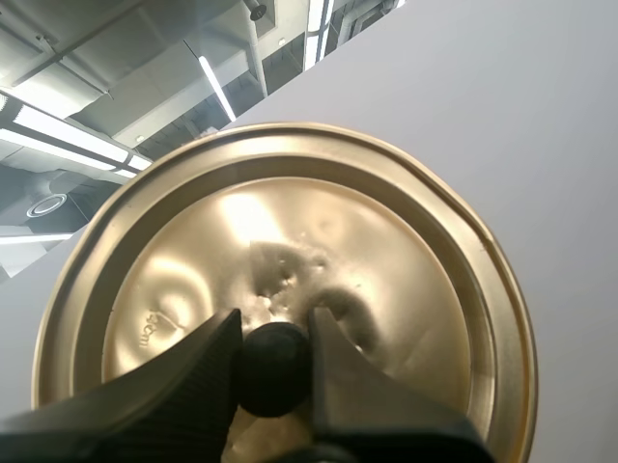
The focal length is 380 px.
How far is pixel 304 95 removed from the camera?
37.4cm

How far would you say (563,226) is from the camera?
1.362 feet

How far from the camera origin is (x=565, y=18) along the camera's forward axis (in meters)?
0.399

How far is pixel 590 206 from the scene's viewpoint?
418mm

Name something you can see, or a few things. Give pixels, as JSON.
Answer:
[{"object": "gold lid", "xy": [290, 241]}]

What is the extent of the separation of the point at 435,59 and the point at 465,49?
0.113 feet

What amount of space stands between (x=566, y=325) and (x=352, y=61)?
376 millimetres

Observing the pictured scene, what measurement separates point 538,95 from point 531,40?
0.060 meters

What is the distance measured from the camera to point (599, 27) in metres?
0.400

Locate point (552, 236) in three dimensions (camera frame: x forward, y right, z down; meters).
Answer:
(0.415, 0.264, 0.009)

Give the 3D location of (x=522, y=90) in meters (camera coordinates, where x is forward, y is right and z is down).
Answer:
(0.395, 0.220, -0.148)

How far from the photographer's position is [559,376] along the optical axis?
0.425 m

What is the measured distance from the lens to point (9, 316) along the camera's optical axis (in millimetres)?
298

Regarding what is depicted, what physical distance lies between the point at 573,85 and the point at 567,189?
0.112m

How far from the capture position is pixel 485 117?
0.391 m
